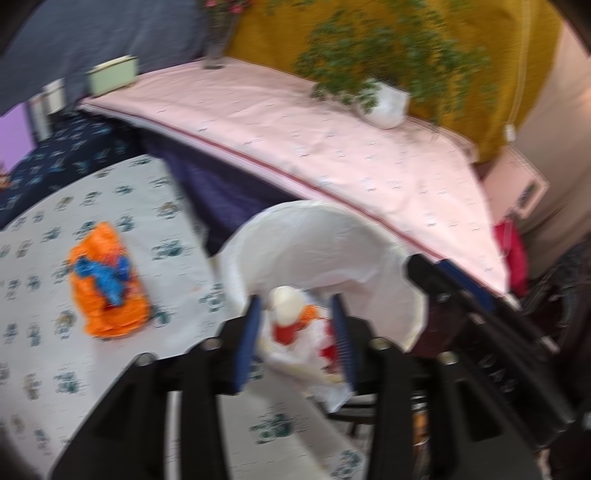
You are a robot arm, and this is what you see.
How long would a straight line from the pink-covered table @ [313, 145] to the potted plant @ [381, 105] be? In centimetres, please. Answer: 29.1 centimetres.
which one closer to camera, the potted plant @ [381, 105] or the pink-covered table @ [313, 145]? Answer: The pink-covered table.
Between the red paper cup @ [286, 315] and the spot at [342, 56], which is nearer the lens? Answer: The red paper cup @ [286, 315].
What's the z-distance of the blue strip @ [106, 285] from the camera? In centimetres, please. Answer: 17.3 centimetres.
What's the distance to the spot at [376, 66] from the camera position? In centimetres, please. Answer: 51.6 centimetres.
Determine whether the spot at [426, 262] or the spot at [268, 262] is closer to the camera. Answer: The spot at [426, 262].
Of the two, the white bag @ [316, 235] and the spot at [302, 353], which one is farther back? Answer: The white bag @ [316, 235].
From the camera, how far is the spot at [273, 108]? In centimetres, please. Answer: 50.5 centimetres.
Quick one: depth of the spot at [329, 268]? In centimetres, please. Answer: 42.2 centimetres.
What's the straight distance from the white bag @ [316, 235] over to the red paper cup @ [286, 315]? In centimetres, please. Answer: 14.1 centimetres.
